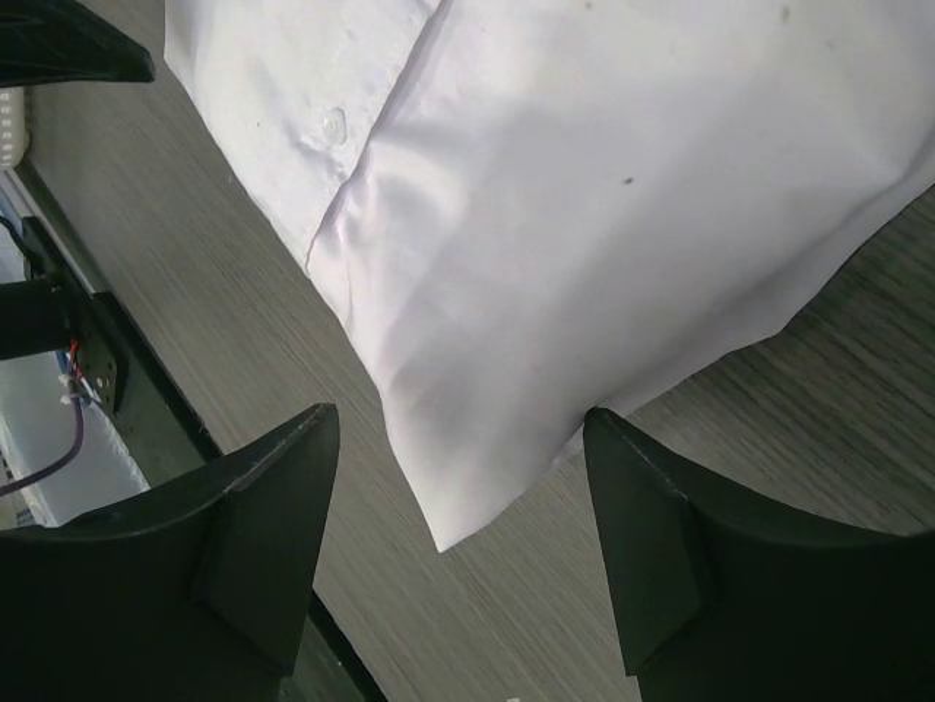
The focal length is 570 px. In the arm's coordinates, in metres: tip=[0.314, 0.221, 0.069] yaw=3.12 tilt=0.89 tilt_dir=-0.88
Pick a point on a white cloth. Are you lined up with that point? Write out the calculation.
White cloth: pixel (595, 196)
Where the gripper would land if lowered straight down: (473, 413)
Offset right in the image ≈ 0.025 m
Offset up in the image ≈ 0.057 m
Image right, in the arm's axes = (cos(yaw), sin(yaw)) = (cos(3.12), sin(3.12)) = (-1.000, 0.022)
Image up, in the arm's axes = (-sin(yaw), cos(yaw)) = (-0.022, -1.000)
Move = offset right × image right + offset up × image up = 0.025 × (-1.000, 0.022) + 0.057 × (-0.022, -1.000) = (-0.026, -0.056) m
New position = tip + move = (0.314, 0.221) + (-0.026, -0.056) = (0.288, 0.165) m
Length of the move = √((-0.026)² + (-0.056)²) = 0.062 m
Lined up (within 0.02 m)? 0.062 ≥ 0.02, so no
